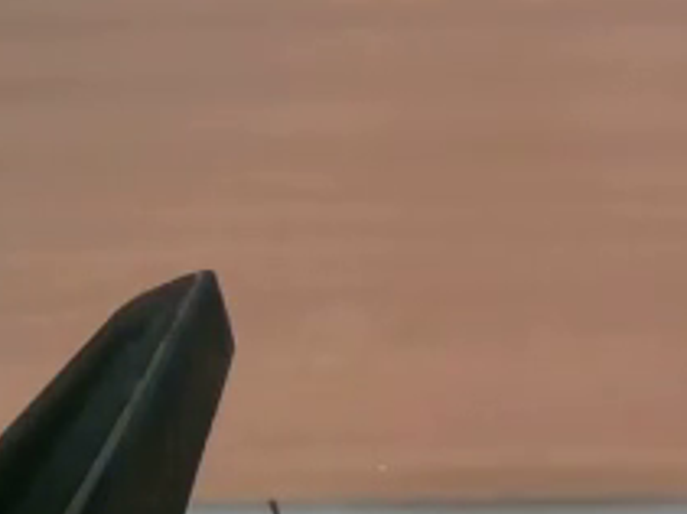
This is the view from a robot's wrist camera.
how far is it the surface at (245,460) to the surface at (350,213)
Answer: 171 millimeters.
Report the point-to-point distance between the surface at (382,66) and the surface at (545,245).
Answer: 234 millimeters.
Estimate depth: the surface at (1,219).
Answer: 562 millimeters.
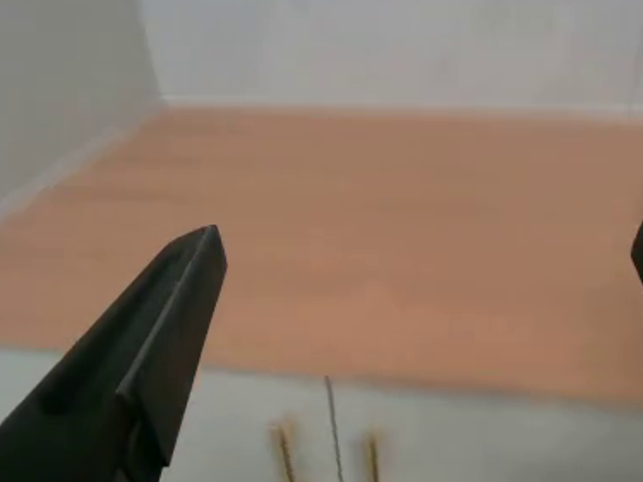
how far is it the surface at (247,374) to the surface at (630,366)
Answer: 275 millimeters.
Report the point-to-point distance between the surface at (182,0) and the surface at (443,290).
Answer: 643 millimeters.
Estimate depth: the surface at (630,366).
Answer: 357 millimeters.
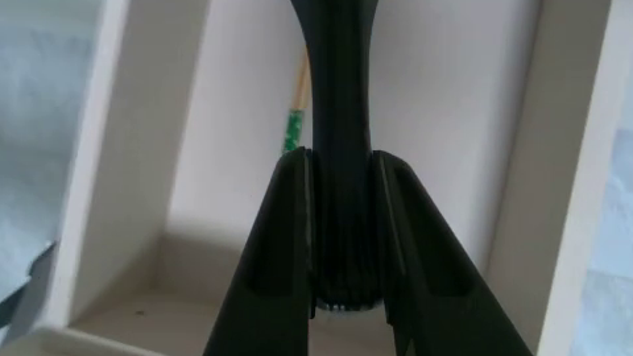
how far is it the surface at (12,177) to the surface at (257,90)
Answer: 736 millimeters.
Report the point-to-point distance between the surface at (45,355) and the surface at (214,44).
Answer: 287 millimeters.
Estimate depth: the surface at (12,177).
Answer: 868 millimeters.
